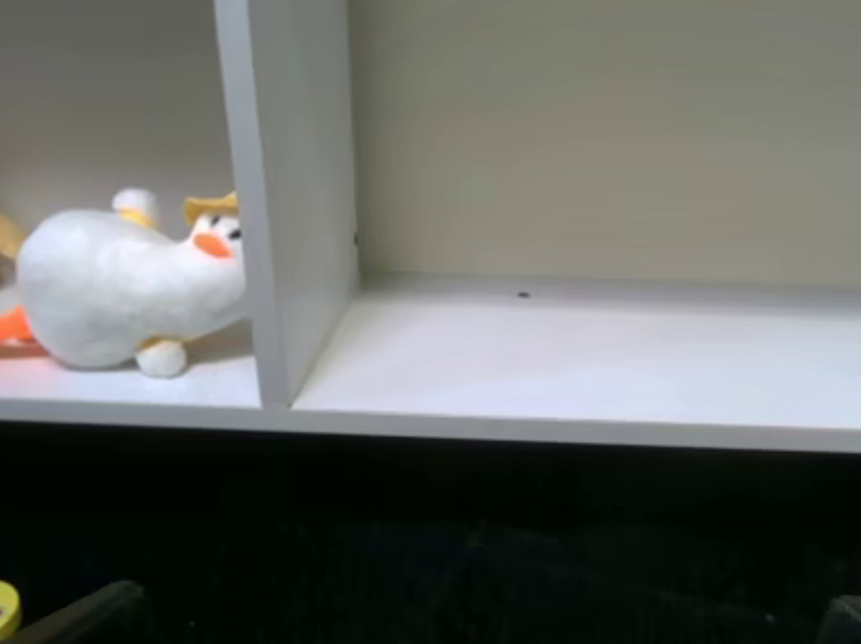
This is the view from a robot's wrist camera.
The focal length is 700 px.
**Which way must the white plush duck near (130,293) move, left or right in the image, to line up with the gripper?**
right

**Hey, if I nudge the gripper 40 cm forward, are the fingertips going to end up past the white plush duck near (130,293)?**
Yes

